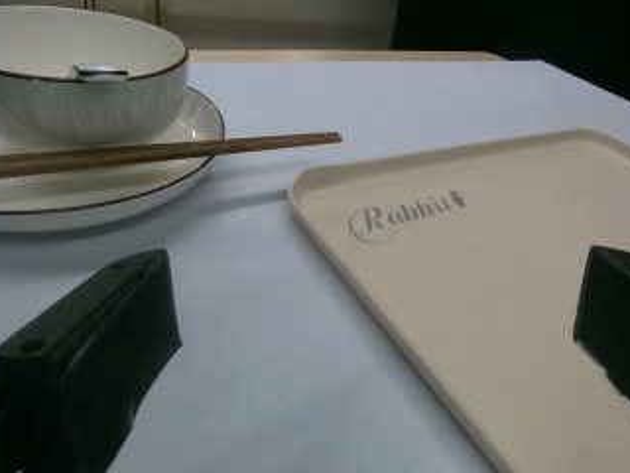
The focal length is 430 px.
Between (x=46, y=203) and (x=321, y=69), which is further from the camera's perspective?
(x=321, y=69)

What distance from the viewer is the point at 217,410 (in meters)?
0.161

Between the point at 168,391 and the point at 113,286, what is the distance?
103mm

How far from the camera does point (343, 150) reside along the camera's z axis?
13.07 inches

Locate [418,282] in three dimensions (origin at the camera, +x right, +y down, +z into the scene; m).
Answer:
(0.056, 0.025, 0.228)

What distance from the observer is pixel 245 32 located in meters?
1.543

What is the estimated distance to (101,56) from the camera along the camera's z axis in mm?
271

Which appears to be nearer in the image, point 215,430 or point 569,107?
point 215,430

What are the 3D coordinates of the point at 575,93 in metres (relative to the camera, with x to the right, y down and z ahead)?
(0.358, -0.196, 0.567)

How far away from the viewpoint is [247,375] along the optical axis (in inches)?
6.85

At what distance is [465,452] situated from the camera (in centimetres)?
16.3

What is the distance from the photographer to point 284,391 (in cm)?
17.1

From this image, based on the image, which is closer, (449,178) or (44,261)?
(44,261)

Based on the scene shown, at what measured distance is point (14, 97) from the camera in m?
0.189

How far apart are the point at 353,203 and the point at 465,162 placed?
0.415ft

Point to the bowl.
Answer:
[54, 75]

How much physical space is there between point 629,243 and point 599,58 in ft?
2.533

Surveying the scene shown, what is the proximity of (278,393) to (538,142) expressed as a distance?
0.350 metres
